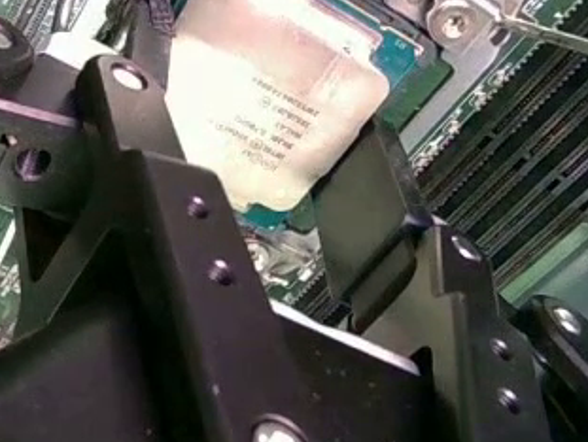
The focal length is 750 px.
From the lens, the cpu at (276, 85) is about 151 mm away.
Along the camera's viewing axis, the point at (426, 288) is 118 mm out.
Seen from the camera, the point at (78, 152) lies at a depth of 106 mm.
